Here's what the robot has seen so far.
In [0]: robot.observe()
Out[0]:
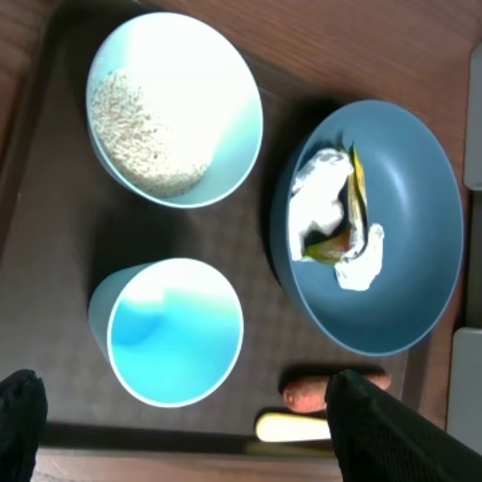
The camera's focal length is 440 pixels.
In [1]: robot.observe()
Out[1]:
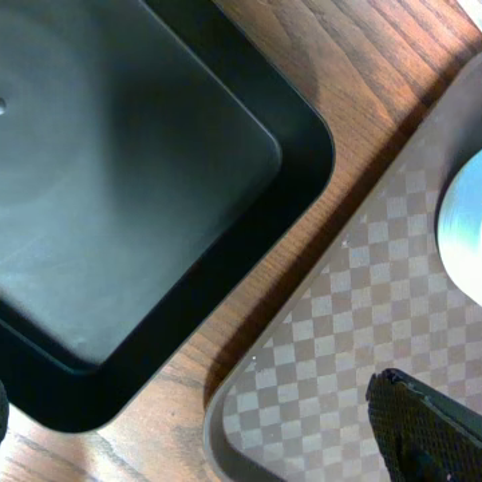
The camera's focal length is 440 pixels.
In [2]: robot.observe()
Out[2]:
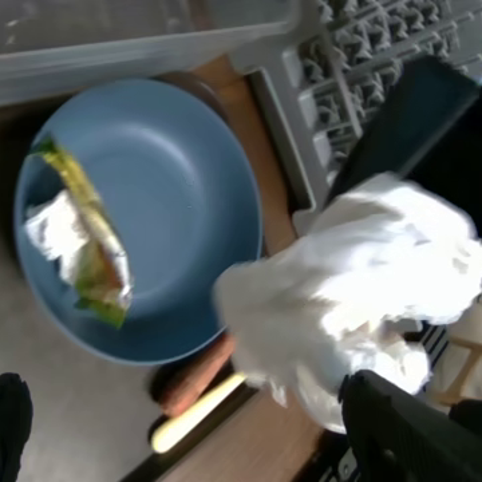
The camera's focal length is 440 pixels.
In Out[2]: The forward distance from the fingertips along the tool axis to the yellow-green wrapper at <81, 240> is 19.5 cm.
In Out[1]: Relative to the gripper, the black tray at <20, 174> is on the left.
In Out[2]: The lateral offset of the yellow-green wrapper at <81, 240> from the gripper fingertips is 6.9 cm to the left.
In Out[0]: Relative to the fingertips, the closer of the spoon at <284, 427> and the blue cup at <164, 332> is the blue cup.
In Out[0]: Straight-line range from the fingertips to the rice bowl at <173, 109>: 24.3 cm.
